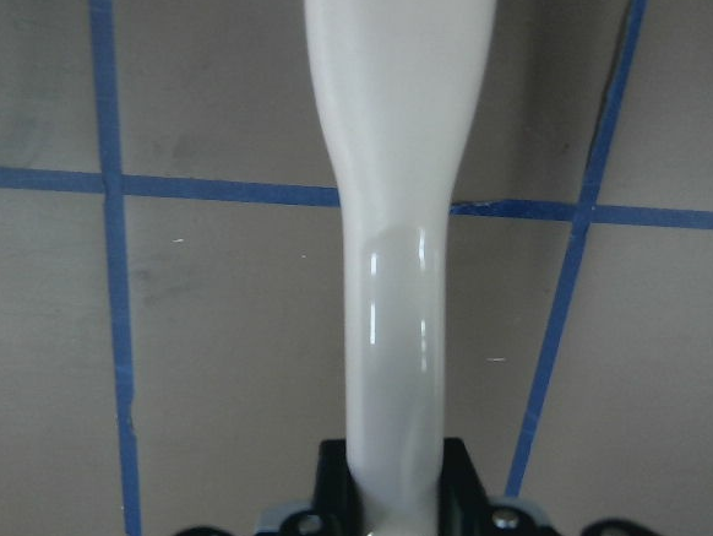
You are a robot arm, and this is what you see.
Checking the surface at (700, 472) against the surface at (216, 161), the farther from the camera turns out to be the surface at (700, 472).
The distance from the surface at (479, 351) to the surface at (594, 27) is 6.9 inches.
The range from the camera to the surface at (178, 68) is 10.0 inches.
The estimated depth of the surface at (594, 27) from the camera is 10.2 inches.
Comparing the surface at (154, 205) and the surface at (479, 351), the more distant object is the surface at (479, 351).
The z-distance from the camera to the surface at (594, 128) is 11.0 inches.
